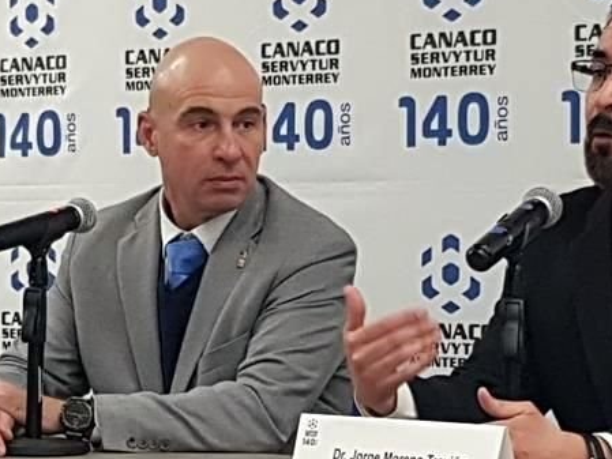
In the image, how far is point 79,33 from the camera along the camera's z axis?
26.1 feet

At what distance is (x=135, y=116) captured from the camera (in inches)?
308

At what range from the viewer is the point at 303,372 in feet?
17.4

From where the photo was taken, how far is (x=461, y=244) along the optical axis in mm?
7041

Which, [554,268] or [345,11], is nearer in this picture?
[554,268]

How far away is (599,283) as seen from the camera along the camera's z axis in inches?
188

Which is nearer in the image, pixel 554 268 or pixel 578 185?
pixel 554 268

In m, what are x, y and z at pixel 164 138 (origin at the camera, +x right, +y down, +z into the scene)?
(-0.25, -0.16, 5.79)

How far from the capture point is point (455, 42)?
23.1 ft

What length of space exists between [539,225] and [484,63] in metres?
2.75

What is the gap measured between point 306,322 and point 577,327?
70 cm

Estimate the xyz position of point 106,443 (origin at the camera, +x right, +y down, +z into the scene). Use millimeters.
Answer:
(-301, 323, 5065)

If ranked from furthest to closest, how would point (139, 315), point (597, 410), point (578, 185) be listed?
point (578, 185), point (139, 315), point (597, 410)

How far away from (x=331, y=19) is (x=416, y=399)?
273cm

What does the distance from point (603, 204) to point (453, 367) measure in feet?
7.14

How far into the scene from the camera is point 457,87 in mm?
7021

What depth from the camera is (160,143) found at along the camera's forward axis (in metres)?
5.81

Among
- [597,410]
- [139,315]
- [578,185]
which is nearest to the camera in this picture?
[597,410]

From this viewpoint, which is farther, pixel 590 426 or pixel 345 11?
pixel 345 11

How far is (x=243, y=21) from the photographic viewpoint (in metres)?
7.55

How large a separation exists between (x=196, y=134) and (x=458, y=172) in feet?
4.64

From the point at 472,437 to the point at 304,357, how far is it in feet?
4.89

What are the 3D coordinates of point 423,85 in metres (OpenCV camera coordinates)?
(0.25, -0.31, 7.10)
